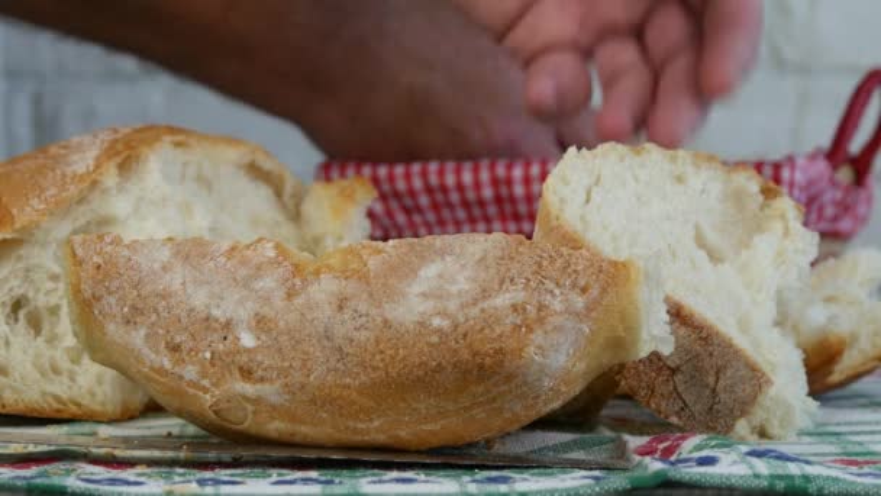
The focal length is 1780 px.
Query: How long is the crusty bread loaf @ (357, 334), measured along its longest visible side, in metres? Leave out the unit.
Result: 0.15
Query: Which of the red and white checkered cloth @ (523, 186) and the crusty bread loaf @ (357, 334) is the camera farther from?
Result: red and white checkered cloth
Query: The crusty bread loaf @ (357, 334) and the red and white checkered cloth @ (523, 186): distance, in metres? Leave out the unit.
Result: 0.32
